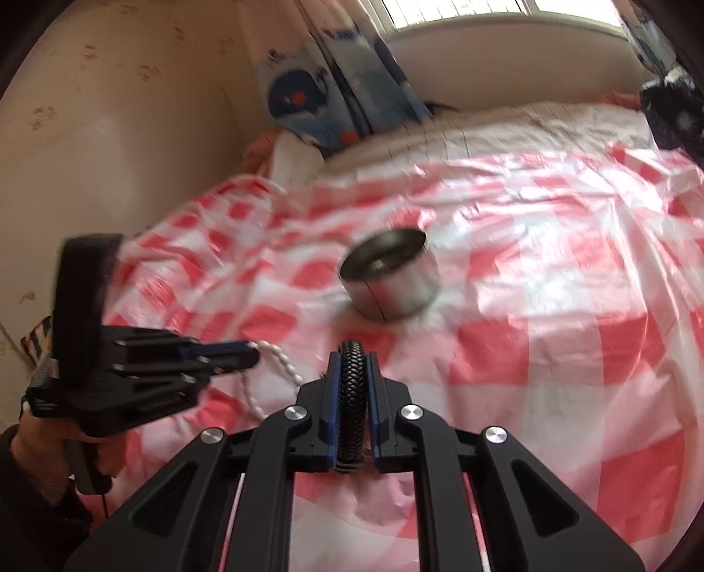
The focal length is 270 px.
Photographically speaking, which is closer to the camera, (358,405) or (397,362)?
(358,405)

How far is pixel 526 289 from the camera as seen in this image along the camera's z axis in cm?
19.5

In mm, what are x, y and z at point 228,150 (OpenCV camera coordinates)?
(-581, -672, 1034)

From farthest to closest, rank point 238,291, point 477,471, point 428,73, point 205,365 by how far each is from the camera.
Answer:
point 428,73 → point 238,291 → point 205,365 → point 477,471

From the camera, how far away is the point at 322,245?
0.40m

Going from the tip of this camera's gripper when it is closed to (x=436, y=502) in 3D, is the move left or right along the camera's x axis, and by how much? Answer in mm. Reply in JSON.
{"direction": "right", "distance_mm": 17}

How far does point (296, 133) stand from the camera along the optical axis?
78.0 centimetres

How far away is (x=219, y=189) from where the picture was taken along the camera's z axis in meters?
0.63

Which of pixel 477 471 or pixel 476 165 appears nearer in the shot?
pixel 477 471

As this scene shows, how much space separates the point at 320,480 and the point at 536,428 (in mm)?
141

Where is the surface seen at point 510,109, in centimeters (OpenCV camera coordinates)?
(49.9, -59.3, 60.5)

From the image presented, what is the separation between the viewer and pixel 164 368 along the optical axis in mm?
133

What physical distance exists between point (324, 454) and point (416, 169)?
519mm

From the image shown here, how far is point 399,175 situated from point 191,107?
3.526ft

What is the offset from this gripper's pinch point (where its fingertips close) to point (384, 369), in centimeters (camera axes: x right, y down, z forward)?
(2.3, 2.2, 8.0)

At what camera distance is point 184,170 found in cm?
86.2

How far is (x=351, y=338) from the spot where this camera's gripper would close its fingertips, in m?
0.13

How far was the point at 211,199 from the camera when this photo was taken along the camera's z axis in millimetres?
601

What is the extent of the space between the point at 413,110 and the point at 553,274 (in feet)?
2.74

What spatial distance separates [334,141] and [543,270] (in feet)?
2.83

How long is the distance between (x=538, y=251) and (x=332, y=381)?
23.8 cm

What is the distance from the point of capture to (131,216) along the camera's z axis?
69.0 cm

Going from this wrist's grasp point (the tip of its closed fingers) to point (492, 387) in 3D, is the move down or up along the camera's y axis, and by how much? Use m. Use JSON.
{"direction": "down", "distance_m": 0.024}

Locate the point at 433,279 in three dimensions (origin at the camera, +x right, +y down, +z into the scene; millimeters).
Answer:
(76, -15, 251)

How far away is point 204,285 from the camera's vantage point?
0.47 metres

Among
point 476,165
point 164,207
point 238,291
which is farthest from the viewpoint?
point 164,207

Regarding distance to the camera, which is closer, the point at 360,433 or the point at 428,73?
the point at 360,433
